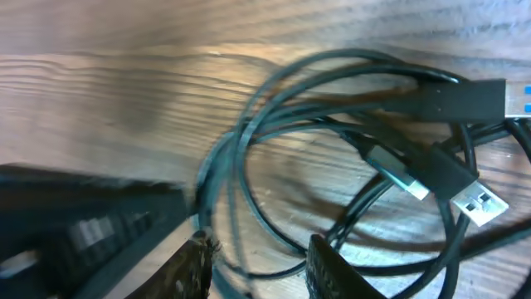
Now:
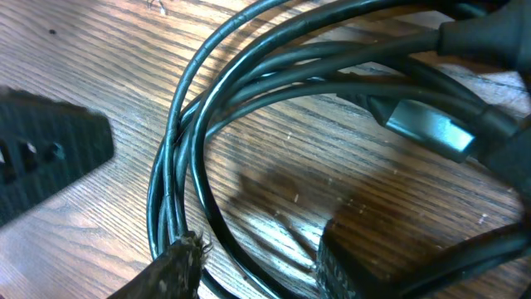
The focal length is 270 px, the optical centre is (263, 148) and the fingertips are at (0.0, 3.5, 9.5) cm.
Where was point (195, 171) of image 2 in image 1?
[228, 187]
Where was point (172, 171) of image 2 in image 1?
[204, 192]
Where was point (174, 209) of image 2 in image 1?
[200, 221]
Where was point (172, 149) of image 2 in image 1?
[204, 180]
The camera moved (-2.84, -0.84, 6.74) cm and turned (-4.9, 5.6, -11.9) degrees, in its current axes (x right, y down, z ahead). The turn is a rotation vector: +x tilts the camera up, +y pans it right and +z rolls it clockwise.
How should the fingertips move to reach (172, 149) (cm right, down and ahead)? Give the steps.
In image 1: (204, 180)
Lens distortion: small
Corrected for the turn = (204, 180) rotated by (4.9, -5.6, 11.9) degrees = (173, 142)
Disparity in y = 142 - 149 = -7 px, too small to triangulate
Estimated depth: about 10.6 cm
Right of the camera = (x - centre x) * depth / focal length = (172 - 263) * 10.6 / 270 = -3.6 cm
Down from the camera = (y - centre y) * depth / focal length = (149 - 148) * 10.6 / 270 = 0.0 cm
From the fingertips = (right, down, depth) - fingertips = (-3.6, 0.0, 10.6) - (0.0, 3.5, 9.5) = (-3.6, -3.5, 1.1) cm
Between the fingers? no
